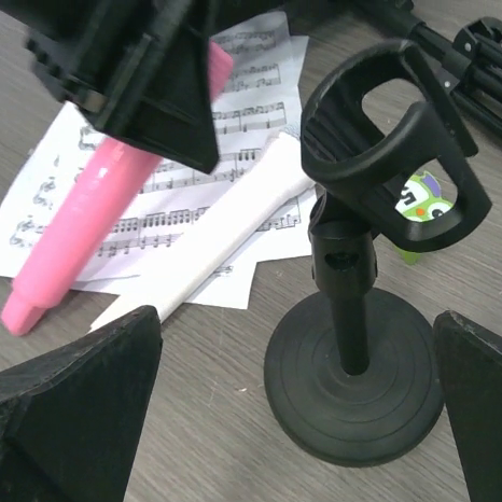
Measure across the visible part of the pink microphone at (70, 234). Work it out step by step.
Actual size ≈ 3.0 cm
Edges: (52, 221), (94, 251)
Apparent size = √((94 − 52)² + (251 − 221)²) = 52 px
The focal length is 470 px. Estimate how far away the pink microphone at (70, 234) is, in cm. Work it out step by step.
Depth = focal length × actual size ÷ apparent size = 470 × 3.0 ÷ 52 = 27.1 cm
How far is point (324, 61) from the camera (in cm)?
43.7
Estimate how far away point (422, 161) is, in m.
0.106
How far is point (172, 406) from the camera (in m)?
0.291
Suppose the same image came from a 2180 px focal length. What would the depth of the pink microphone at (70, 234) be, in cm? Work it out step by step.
Depth = focal length × actual size ÷ apparent size = 2180 × 3.0 ÷ 52 = 125.8 cm
